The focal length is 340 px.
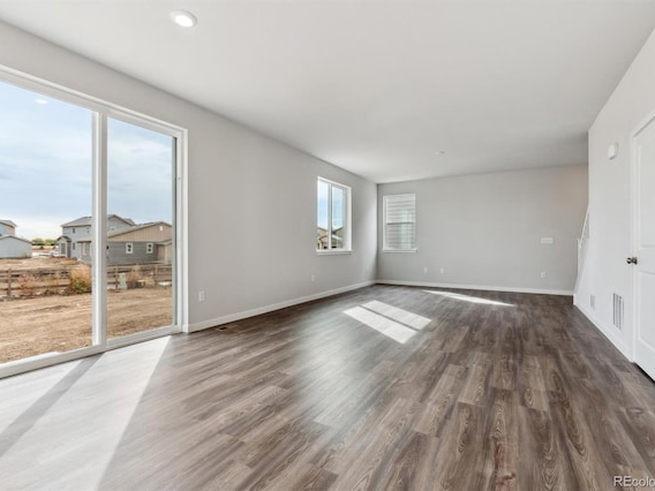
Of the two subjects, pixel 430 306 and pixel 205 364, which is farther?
pixel 430 306

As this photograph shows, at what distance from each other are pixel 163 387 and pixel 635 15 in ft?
14.0

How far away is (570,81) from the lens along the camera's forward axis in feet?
11.3

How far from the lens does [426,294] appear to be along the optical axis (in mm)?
6957

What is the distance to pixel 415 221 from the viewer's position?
855 cm

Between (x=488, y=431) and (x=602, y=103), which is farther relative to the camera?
(x=602, y=103)

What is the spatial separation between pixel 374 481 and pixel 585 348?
3.03 metres

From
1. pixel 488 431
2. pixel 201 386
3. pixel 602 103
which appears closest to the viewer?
pixel 488 431

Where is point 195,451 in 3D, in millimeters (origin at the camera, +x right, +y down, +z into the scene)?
(-646, 1005, 1642)

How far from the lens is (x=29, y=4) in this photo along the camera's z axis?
230 cm

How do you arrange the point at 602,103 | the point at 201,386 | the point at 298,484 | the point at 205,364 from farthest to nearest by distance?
1. the point at 602,103
2. the point at 205,364
3. the point at 201,386
4. the point at 298,484

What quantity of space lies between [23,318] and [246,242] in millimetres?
2496

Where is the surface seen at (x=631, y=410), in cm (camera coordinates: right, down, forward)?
(186, 101, 212)

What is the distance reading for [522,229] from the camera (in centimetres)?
743

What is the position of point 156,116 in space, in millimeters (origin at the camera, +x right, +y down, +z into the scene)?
(-1812, -1359, 3544)

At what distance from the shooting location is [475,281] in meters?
7.90

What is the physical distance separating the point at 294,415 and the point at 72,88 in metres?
3.21

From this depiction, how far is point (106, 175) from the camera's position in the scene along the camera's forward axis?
3168 mm

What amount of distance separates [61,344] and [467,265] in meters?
7.54

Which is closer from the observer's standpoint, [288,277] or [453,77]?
[453,77]

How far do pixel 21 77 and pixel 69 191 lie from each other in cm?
92

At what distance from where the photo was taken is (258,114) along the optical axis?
4269 millimetres

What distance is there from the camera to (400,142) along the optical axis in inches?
215
